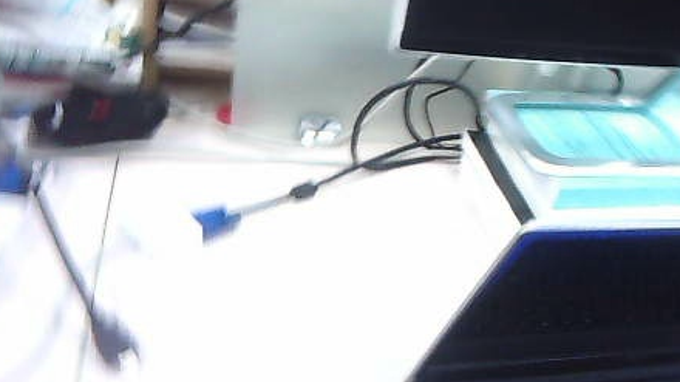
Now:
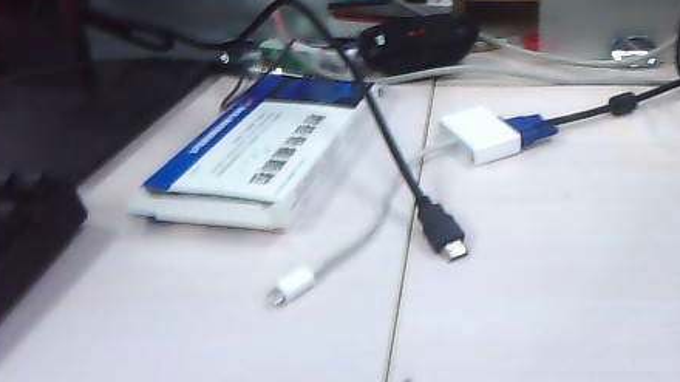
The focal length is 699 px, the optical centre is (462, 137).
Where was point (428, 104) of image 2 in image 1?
[111, 181]
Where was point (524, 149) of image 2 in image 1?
[207, 238]
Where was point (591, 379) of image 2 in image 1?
out of view
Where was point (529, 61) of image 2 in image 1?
[220, 136]
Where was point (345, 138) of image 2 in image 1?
[13, 244]
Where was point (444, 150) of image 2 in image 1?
[124, 248]
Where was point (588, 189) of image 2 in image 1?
[263, 284]
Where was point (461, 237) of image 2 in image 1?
[132, 346]
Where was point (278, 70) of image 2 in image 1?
out of view
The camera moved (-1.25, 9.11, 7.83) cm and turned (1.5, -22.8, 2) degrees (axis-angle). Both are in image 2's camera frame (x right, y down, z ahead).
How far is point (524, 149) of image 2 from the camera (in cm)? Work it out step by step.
Same point in image 1: (207, 238)
Lens distortion: small
Corrected for the turn = (207, 238) rotated by (-1.5, 22.8, -2) degrees = (499, 254)
Parallax in y = 254 − 149 = 105 px
Pixels from centre = 254 − 137 = 117 px
Depth = (focal length × move down − pixels from centre × move ahead) ÷ parallax = (699 × 9.11 − 117 × 7.83) ÷ 105 = (6367.89 − 916.11) ÷ 105 = 5451.78 ÷ 105 = 51.9 cm
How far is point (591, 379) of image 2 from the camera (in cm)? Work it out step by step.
Same point in image 1: out of view, so can't triangulate
Depth ≈ 32.1 cm
